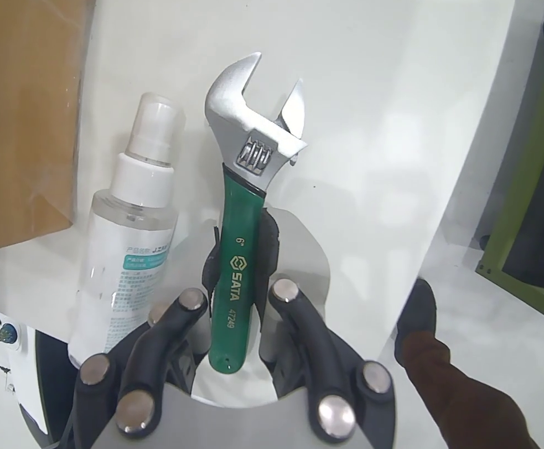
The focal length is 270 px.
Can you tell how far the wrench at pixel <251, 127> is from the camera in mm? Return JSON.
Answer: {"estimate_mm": 101}
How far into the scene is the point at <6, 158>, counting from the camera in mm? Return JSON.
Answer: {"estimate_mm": 100}
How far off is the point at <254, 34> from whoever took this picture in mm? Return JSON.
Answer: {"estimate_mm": 118}
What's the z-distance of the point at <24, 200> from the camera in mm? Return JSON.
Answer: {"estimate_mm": 112}
